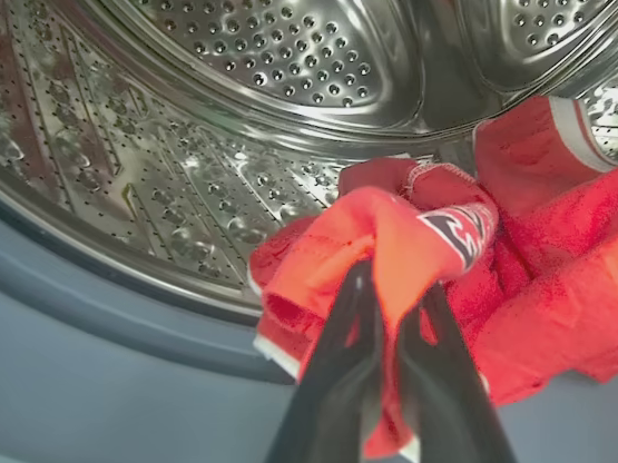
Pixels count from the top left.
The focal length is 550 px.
Operator: In this picture, how far from the camera is pixel column 211, row 443, in centimetres?
Robot: 18.8 centimeters.
Operator: Given pixel column 94, row 312 and pixel column 69, row 423, return the one closer to the camera.
Robot: Pixel column 69, row 423.
Operator: Tell me the distance between the camera and pixel column 29, row 324. Use centimetres.
Robot: 19.5 centimeters.
Operator: Please tell me the depth of pixel column 52, row 311 as seen from the camera. Use centimetres.
Robot: 20.4 centimeters.
Operator: Tell me if pixel column 97, row 375 is farther away than pixel column 586, row 450.
Robot: Yes.
